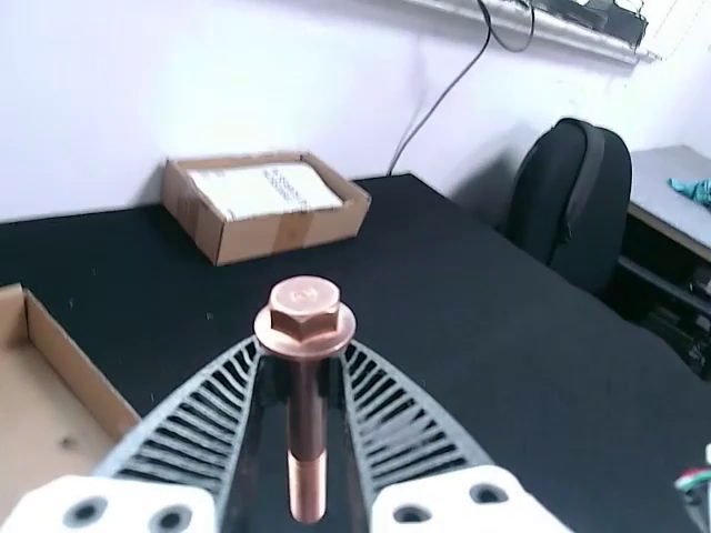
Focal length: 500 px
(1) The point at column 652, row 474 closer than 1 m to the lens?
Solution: yes
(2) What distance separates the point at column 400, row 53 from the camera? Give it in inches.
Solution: 24.6 in
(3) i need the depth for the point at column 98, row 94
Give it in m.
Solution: 0.422 m
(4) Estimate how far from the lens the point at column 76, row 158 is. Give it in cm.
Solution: 44.3 cm
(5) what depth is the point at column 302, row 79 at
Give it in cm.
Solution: 55.0 cm
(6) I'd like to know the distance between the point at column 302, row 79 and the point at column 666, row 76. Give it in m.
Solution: 1.093 m
